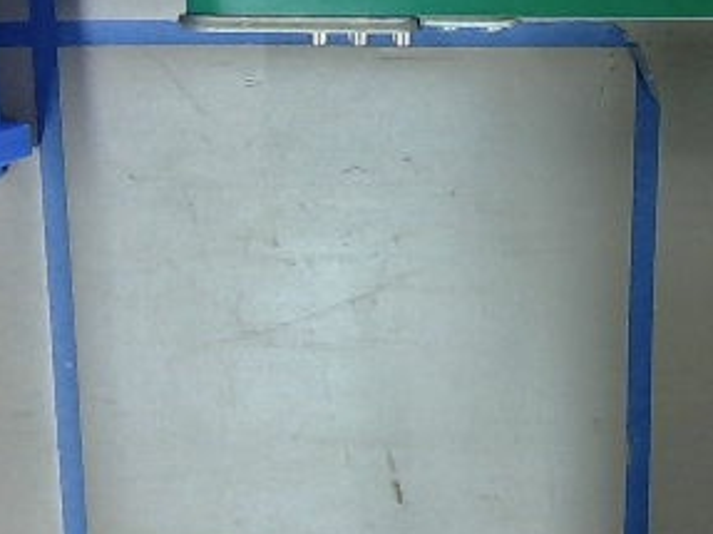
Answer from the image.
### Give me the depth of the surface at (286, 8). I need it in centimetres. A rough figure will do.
39

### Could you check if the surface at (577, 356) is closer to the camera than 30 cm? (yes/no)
No.

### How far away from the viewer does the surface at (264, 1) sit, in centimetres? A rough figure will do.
39

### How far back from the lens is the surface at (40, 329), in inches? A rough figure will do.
20

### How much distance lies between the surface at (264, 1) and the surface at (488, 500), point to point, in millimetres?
242

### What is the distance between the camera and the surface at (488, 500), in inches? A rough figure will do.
20

